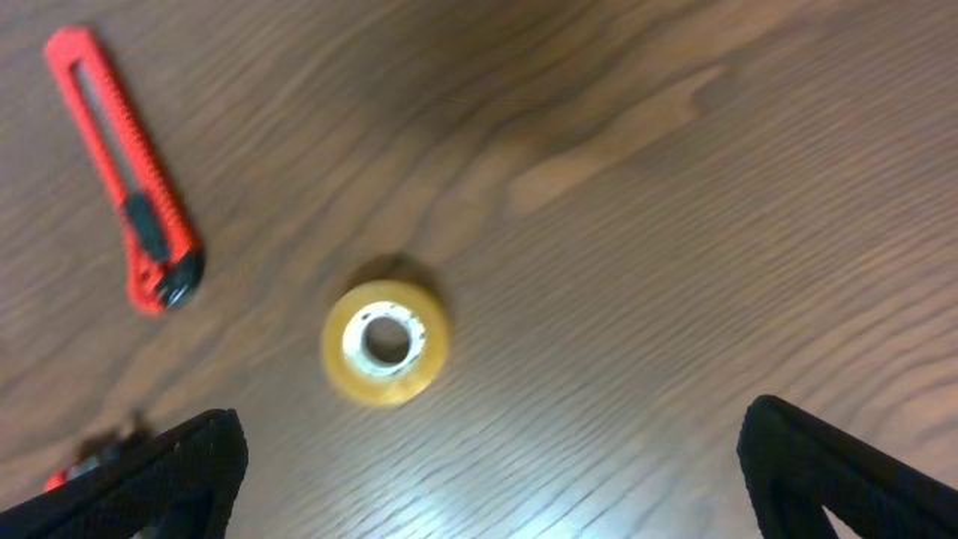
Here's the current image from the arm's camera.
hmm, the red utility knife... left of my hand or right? left
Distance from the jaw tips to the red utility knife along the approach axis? 13.9 centimetres
